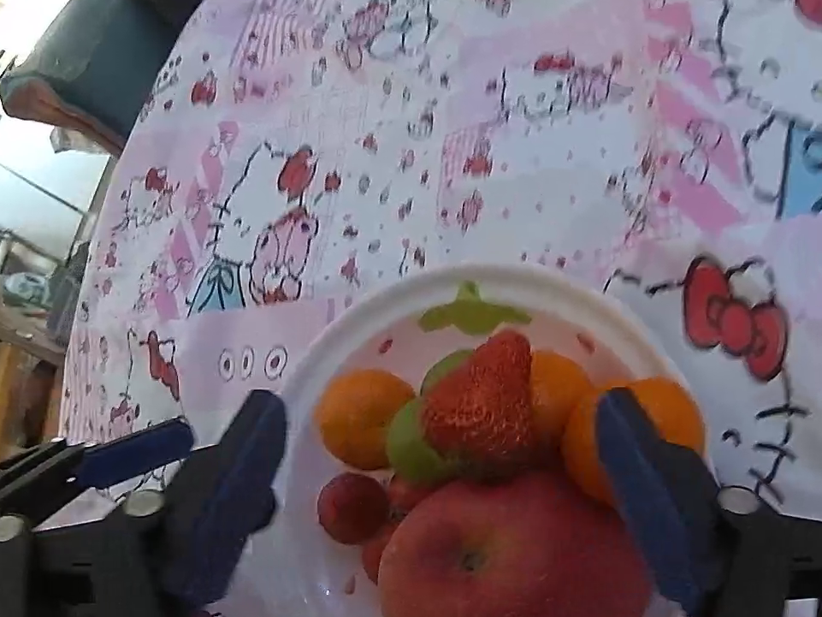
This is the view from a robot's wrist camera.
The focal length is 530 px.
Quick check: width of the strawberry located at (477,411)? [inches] Looks like 1.3 in.
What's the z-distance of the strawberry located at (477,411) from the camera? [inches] I'd say 5.6 in.
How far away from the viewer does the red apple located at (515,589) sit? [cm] Depth: 11.4 cm.
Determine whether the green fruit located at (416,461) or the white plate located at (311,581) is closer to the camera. I'd say the green fruit.
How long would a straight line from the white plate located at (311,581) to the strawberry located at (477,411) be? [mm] About 142 mm apart.
